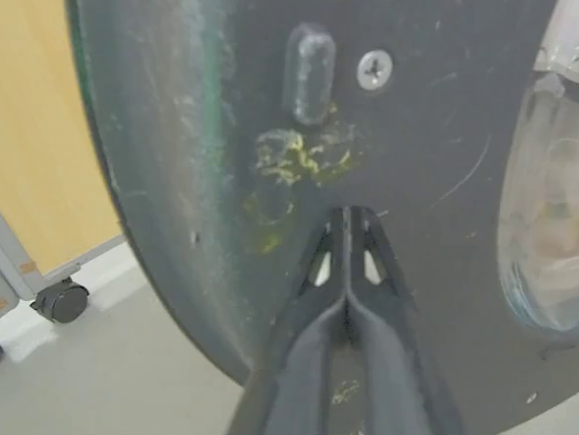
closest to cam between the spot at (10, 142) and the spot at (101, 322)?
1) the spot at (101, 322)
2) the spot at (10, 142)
2)
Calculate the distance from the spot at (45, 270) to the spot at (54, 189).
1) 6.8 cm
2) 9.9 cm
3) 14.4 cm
3)
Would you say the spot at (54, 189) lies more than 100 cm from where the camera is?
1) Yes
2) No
2)
